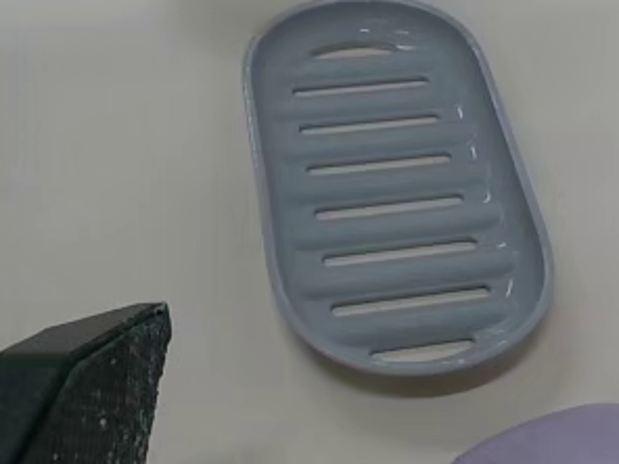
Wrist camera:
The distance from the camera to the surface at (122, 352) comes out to 3.4 inches.
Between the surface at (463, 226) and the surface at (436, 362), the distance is 1.2 inches.
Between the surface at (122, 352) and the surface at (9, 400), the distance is 0.7 inches.
